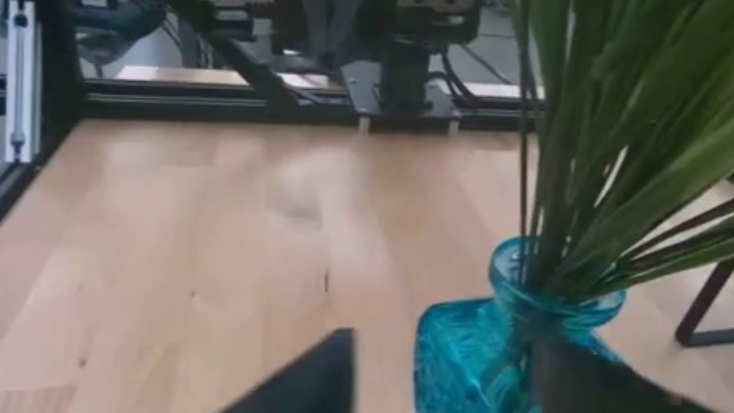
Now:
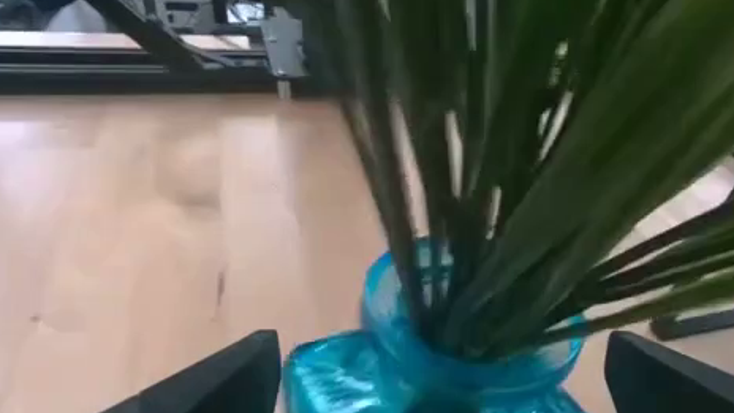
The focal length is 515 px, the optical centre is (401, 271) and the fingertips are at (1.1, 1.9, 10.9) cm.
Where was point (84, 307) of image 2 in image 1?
[225, 289]
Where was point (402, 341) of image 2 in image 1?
[516, 293]
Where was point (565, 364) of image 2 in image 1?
[614, 307]
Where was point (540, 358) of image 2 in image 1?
[598, 302]
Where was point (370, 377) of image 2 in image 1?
[483, 321]
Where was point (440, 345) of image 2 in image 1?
[541, 295]
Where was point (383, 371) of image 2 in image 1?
[492, 317]
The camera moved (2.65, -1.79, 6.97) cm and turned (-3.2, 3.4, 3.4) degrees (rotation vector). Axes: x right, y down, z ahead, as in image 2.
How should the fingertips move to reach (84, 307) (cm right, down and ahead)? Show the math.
Same point in image 1: (225, 289)
Lens distortion: small
With the camera's turn undone = (225, 289) rotated by (3.2, -3.4, -3.4) degrees = (191, 272)
Parallax in x = 191 − 84 = 107 px
Pixels from centre = 191 − 401 = -210 px
Depth = (focal length × move right − pixels from centre × move ahead) ÷ parallax = (515 × 2.65 − (-210) × 6.97) ÷ 107 = (1364.75 − (-1463.7)) ÷ 107 = 2828.45 ÷ 107 = 26.4 cm
Right of the camera ≈ -16.4 cm
Down from the camera ≈ 1.9 cm
Offset = (right, down, depth) − fingertips = (-16.4, 1.9, 26.4) − (1.1, 1.9, 10.9) = (-17.5, 0.0, 15.5) cm
Is that point where the fingertips would close? no
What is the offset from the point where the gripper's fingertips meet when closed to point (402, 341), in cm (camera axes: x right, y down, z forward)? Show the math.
Same point in image 1: (516, 293)
Lens distortion: small
With the camera's turn undone = (516, 293) rotated by (3.2, -3.4, -3.4) degrees = (484, 258)
Parallax in y = 258 − 341 = -83 px
Pixels from centre = 258 − 271 = -13 px
Depth = (focal length × move down − pixels from centre × move ahead) ÷ parallax = (515 × (-1.79) − (-13) × 6.97) ÷ (-83) = (-921.85 − (-90.61)) ÷ (-83) = -831.24 ÷ (-83) = 10.0 cm
Right of the camera = (x − centre x) × depth ÷ focal length = (402 − 401) × 10.0 ÷ 515 = 0.0 cm
Down from the camera = (y − centre y) × depth ÷ focal length = (341 − 271) × 10.0 ÷ 515 = 1.4 cm
Offset = (right, down, depth) − fingertips = (0.0, 1.4, 10.0) − (1.1, 1.9, 10.9) = (-1.1, -0.5, -0.9) cm
Is that point where the fingertips would close? yes
